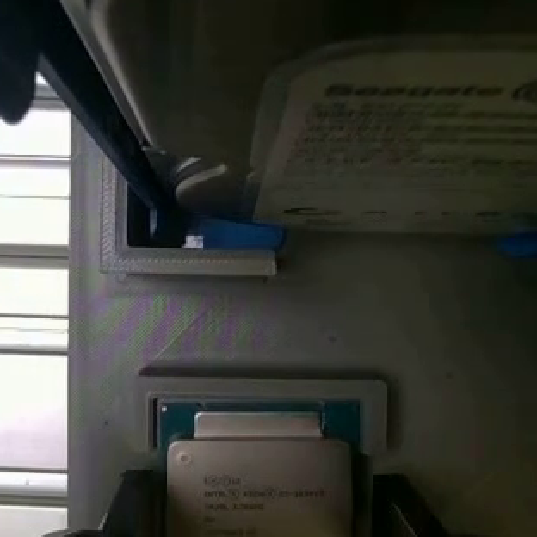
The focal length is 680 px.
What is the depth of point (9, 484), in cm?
17.6
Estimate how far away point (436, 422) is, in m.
0.164
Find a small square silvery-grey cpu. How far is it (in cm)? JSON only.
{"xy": [260, 508], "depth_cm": 15.1}
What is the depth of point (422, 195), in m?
0.101
